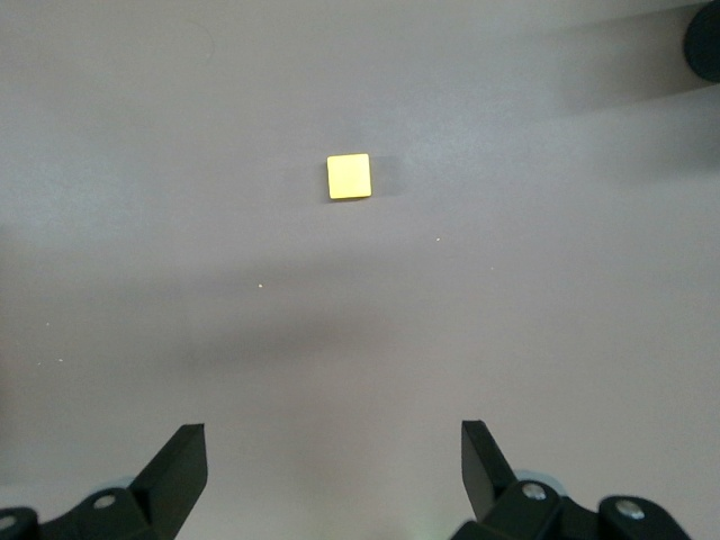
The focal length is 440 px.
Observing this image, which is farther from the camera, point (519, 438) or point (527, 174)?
point (519, 438)

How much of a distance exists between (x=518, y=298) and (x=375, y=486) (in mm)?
345

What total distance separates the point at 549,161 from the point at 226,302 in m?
0.466

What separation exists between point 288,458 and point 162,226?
37.6 centimetres

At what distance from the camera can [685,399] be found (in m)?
0.600

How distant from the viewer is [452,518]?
64.6 cm

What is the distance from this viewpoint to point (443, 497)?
0.640m

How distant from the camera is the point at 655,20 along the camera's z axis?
1.706 feet

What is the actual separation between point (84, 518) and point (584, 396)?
640mm

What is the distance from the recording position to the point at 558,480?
628 millimetres

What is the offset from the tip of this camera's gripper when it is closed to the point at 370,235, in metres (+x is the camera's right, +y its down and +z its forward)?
(0.021, -0.107, 0.414)

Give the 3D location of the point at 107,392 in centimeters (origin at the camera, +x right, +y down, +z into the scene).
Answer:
(-37.3, 17.6, 63.0)

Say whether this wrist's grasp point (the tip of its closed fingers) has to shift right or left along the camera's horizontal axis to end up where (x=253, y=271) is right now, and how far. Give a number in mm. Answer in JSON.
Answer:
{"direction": "left", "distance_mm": 137}

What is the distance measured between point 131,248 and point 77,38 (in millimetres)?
271

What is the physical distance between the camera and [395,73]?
21.31 inches

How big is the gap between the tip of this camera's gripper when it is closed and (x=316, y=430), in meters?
0.498

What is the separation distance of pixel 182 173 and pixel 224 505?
492 mm

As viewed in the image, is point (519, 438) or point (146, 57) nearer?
point (146, 57)

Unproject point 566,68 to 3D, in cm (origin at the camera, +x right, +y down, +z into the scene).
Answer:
(25.1, -25.2, 53.3)

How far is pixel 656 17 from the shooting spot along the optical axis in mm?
519

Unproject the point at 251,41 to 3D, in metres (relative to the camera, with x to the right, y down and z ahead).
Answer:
(-0.139, -0.289, 0.540)

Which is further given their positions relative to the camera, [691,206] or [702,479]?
[702,479]

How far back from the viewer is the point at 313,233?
1.902ft

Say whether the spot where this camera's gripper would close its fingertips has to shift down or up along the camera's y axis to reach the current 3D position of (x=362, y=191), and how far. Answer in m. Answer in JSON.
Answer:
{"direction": "up", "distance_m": 0.156}

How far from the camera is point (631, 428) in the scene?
61.0 centimetres
